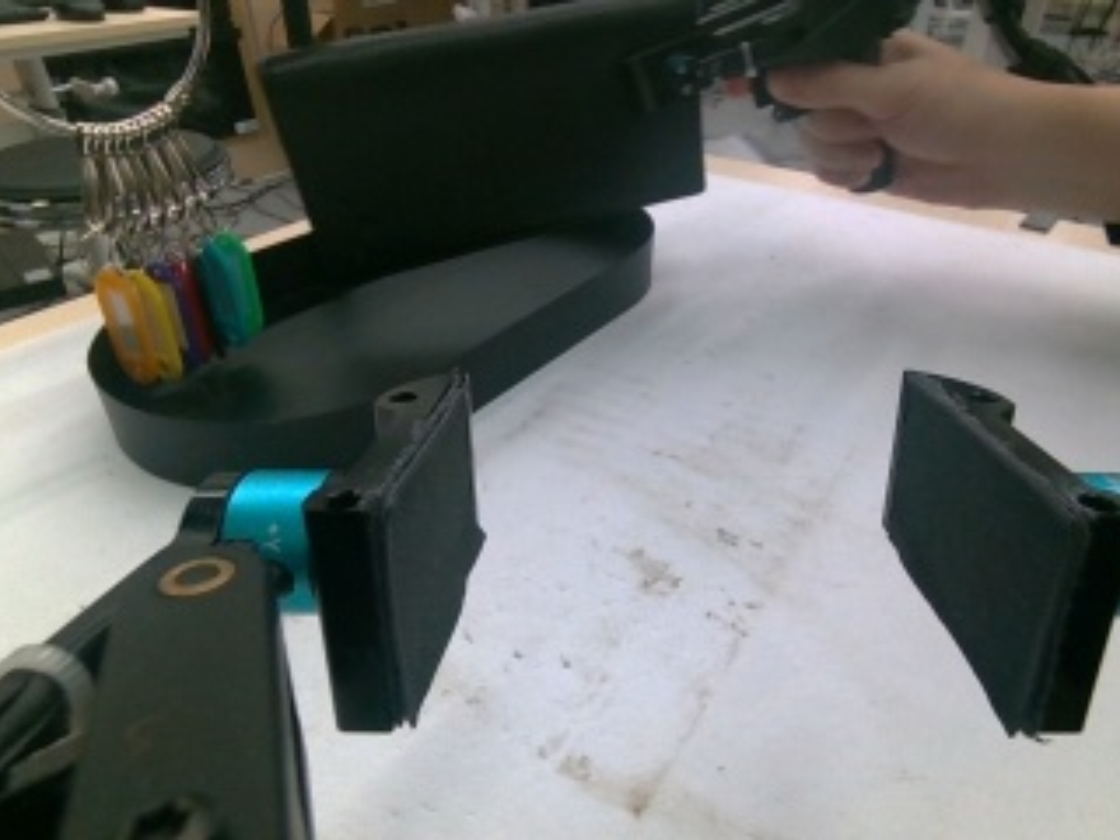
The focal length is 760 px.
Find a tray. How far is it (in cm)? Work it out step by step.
Position in the image: (400, 351)
Edges: (111, 424), (630, 306)
Apparent size = √((630 − 111)² + (424 − 306)²) = 532 px
True size ≈ 23.1 cm
Distance from the camera = focal length × true size ÷ apparent size = 760 × 23.1 ÷ 532 = 33.0 cm
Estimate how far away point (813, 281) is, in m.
0.434
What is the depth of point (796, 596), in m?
0.237
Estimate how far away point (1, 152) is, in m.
1.030
